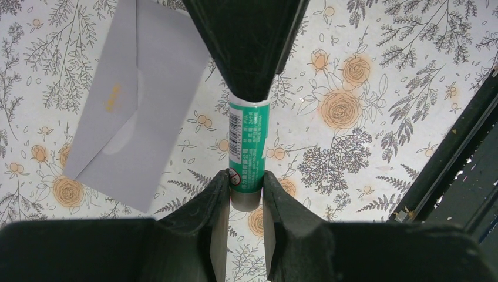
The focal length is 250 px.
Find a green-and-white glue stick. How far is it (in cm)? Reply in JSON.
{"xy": [249, 146], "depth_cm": 12.0}
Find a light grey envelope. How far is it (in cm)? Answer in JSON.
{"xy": [135, 100], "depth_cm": 27.7}
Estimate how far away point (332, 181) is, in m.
0.274
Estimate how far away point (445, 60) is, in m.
0.248
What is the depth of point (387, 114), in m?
0.259
